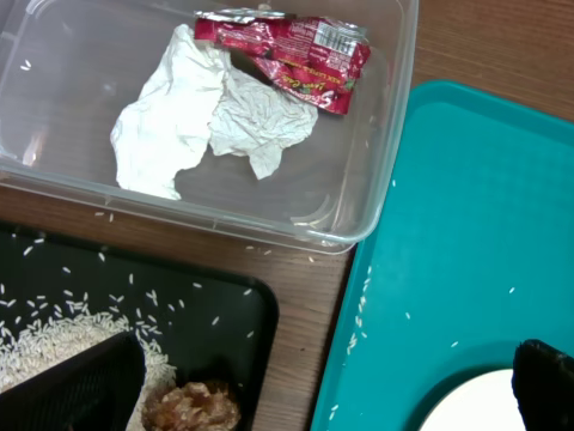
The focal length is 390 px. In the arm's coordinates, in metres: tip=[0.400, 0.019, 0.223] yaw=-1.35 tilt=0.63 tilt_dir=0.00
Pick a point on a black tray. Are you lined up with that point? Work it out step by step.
Black tray: at (213, 351)
Spot straight below the gripper: (283, 300)
Error right in the picture ~ -0.054 m
Error up in the picture ~ -0.040 m
Picture right, in the arm's axes = (cos(yaw), sin(yaw)) = (cos(-1.35), sin(-1.35)) = (0.219, -0.976)
Picture up, in the arm's axes = (-sin(yaw), cos(yaw)) = (0.976, 0.219)
Move = error right * picture right + error up * picture up = -0.054 * (0.219, -0.976) + (-0.040) * (0.976, 0.219) = (-0.051, 0.044) m
Goal = tip + move = (0.400, 0.019) + (-0.051, 0.044) = (0.349, 0.063) m
Length of the move = sqrt((-0.051)**2 + 0.044**2) = 0.067 m
Lined up (within 0.02 m)? 0.067 >= 0.02, so no
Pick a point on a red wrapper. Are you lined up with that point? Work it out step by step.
Red wrapper: at (309, 52)
Spot straight below the gripper: (283, 300)
Error right in the picture ~ 0.012 m
Error up in the picture ~ 0.199 m
Picture right, in the arm's axes = (cos(yaw), sin(yaw)) = (cos(-1.35), sin(-1.35)) = (0.219, -0.976)
Picture up, in the arm's axes = (-sin(yaw), cos(yaw)) = (0.976, 0.219)
Move = error right * picture right + error up * picture up = 0.012 * (0.219, -0.976) + 0.199 * (0.976, 0.219) = (0.197, 0.032) m
Goal = tip + move = (0.400, 0.019) + (0.197, 0.032) = (0.597, 0.051) m
Length of the move = sqrt(0.197**2 + 0.032**2) = 0.200 m
Lined up (within 0.02 m)? 0.200 >= 0.02, so no
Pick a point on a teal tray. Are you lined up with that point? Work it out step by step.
Teal tray: at (526, 246)
Spot straight below the gripper: (283, 300)
Error right in the picture ~ 0.218 m
Error up in the picture ~ 0.049 m
Picture right, in the arm's axes = (cos(yaw), sin(yaw)) = (cos(-1.35), sin(-1.35)) = (0.219, -0.976)
Picture up, in the arm's axes = (-sin(yaw), cos(yaw)) = (0.976, 0.219)
Move = error right * picture right + error up * picture up = 0.218 * (0.219, -0.976) + 0.049 * (0.976, 0.219) = (0.096, -0.202) m
Goal = tip + move = (0.400, 0.019) + (0.096, -0.202) = (0.496, -0.183) m
Length of the move = sqrt(0.096**2 + (-0.202)**2) = 0.224 m
Lined up (within 0.02 m)? 0.224 >= 0.02, so no
